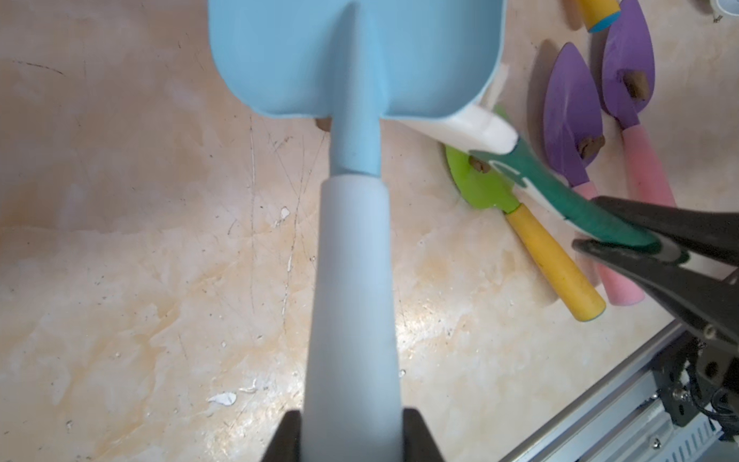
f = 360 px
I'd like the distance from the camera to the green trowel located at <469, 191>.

11.5 inches

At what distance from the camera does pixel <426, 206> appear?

11.2 inches

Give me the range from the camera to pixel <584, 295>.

11.7 inches

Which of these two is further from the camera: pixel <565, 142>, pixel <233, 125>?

Pixel <565, 142>

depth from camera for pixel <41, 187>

7.6 inches

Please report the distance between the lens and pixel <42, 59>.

7.6 inches

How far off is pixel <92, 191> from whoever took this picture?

8.0 inches

